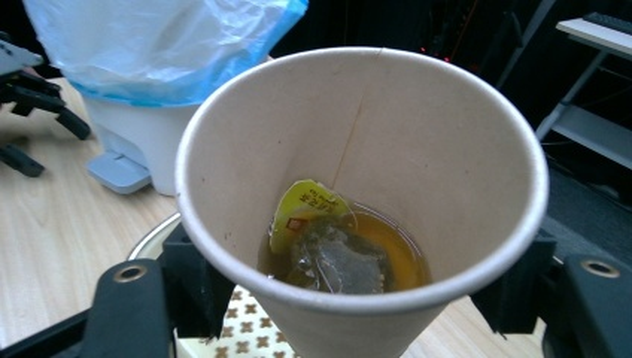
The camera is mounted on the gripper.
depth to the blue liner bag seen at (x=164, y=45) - 25.2 centimetres.
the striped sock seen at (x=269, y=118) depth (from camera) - No striped sock visible.
